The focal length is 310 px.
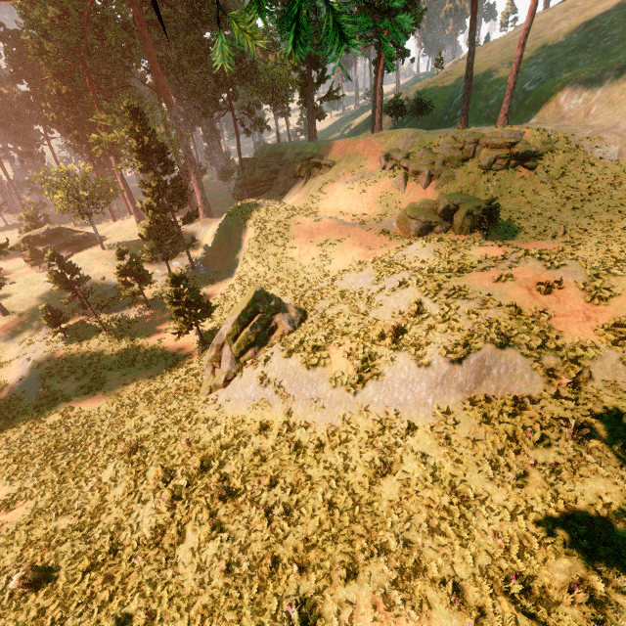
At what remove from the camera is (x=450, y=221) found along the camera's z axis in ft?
96.7

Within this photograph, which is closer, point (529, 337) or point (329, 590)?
point (329, 590)

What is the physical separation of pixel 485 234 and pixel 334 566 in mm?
27707

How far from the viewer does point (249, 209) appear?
111 ft

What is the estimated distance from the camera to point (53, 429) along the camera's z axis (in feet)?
57.6

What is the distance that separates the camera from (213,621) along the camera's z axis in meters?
7.46

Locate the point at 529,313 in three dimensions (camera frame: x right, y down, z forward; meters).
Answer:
(7.77, 0.02, 11.23)

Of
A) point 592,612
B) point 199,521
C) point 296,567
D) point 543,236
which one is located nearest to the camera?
point 592,612

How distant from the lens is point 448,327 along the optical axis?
40.3 ft

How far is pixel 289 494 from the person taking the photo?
32.3 feet

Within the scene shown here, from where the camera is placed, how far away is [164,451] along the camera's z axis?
42.6 ft

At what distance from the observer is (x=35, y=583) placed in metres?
9.95

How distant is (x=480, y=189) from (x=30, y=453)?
3798 centimetres

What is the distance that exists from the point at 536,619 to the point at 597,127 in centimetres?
3861

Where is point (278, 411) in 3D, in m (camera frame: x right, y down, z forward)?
(-1.44, 4.07, 12.95)

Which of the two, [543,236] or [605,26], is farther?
[605,26]

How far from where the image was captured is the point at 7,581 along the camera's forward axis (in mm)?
10250

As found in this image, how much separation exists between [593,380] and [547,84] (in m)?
42.8

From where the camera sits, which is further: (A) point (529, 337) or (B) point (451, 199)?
(B) point (451, 199)

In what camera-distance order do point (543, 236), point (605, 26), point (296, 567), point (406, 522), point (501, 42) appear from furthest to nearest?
point (501, 42) > point (605, 26) > point (543, 236) > point (406, 522) > point (296, 567)

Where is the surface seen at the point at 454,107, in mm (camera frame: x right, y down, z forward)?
(20588, -29992, 45594)

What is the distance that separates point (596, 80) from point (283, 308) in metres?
40.8

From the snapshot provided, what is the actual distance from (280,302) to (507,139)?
25732 millimetres
